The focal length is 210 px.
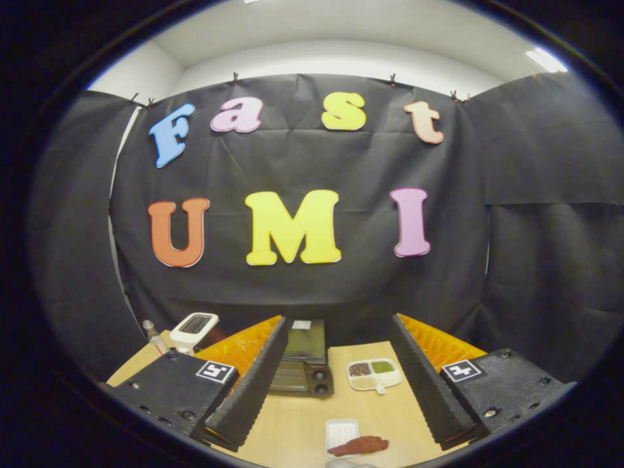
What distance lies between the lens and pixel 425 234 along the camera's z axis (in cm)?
74.7

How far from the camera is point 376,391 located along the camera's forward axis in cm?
39.6

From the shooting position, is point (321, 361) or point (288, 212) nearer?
point (321, 361)

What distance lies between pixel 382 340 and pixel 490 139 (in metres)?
1.205

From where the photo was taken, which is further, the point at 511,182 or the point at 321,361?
the point at 511,182

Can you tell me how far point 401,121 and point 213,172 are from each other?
2.780 ft

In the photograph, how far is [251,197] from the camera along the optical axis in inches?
30.51

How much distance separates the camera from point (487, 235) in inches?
27.84

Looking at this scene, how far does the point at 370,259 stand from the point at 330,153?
19.71 inches

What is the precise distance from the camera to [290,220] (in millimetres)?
780

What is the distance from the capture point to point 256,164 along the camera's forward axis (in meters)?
0.769

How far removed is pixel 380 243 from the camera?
0.759m

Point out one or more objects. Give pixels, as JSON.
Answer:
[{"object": "table", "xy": [302, 422]}, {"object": "white tray", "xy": [341, 431]}]

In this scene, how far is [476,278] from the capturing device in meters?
0.717

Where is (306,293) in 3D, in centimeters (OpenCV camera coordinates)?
(-2.5, 25.5, 75.9)

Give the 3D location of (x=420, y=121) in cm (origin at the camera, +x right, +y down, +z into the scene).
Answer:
(47.4, -60.8, 73.2)

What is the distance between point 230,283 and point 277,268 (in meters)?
0.206
